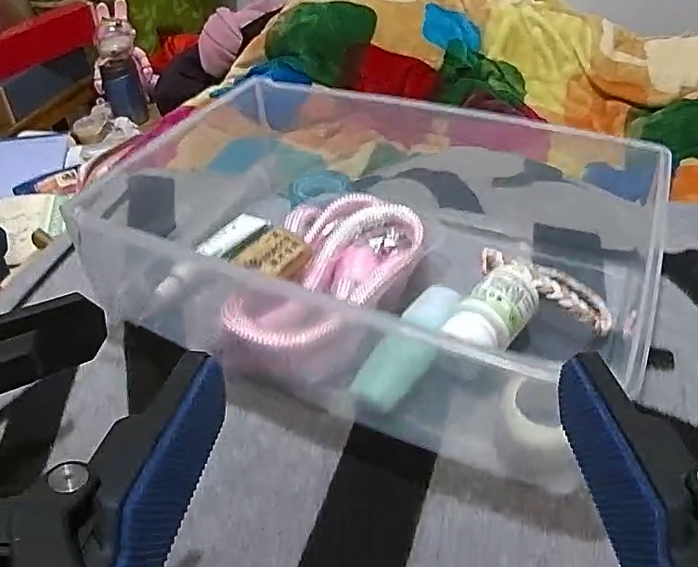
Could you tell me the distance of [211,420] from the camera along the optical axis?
0.111 m

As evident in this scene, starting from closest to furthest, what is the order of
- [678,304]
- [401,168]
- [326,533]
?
[326,533]
[678,304]
[401,168]

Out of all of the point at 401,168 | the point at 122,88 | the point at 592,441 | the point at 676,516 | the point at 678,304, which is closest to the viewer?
the point at 676,516

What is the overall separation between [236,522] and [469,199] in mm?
212

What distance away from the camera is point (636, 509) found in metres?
0.076

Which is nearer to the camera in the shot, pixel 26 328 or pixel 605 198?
pixel 26 328

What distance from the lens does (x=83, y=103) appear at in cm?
120.8

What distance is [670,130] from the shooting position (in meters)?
0.629

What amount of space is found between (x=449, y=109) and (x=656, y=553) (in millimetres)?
260

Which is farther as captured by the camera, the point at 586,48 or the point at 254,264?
the point at 586,48

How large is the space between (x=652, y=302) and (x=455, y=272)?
0.452 feet

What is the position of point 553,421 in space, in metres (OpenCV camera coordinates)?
(0.065, 0.046, 0.174)

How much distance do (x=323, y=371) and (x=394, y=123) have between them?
15.7 centimetres

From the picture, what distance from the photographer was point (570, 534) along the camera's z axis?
0.612ft

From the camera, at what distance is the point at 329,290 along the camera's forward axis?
0.273 metres

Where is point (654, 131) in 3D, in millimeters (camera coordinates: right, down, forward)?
(396, -190, 649)

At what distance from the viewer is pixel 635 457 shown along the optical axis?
82 millimetres

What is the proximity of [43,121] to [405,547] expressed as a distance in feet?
4.104

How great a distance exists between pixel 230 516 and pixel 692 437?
19.1 centimetres

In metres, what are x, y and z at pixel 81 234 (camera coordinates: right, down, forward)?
(-0.129, -0.021, 0.254)

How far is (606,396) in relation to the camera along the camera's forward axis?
0.097m

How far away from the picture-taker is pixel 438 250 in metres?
0.318

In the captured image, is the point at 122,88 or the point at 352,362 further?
the point at 122,88
